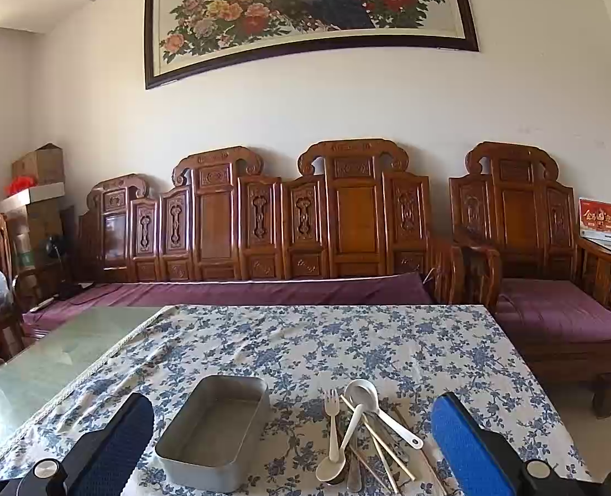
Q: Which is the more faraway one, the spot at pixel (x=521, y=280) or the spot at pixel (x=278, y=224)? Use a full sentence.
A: Between the spot at pixel (x=521, y=280) and the spot at pixel (x=278, y=224), the greater distance from the camera belongs to the spot at pixel (x=278, y=224).
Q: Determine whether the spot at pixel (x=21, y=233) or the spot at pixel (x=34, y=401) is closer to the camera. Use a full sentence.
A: Weighing the spot at pixel (x=21, y=233) against the spot at pixel (x=34, y=401) for camera distance, the nearer is the spot at pixel (x=34, y=401).
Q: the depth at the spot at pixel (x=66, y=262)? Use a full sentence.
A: Seen from the camera, the spot at pixel (x=66, y=262) lies at a depth of 1.77 m.
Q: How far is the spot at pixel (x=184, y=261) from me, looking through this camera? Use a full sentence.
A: In this image, the depth of the spot at pixel (x=184, y=261) is roughly 1.76 m.
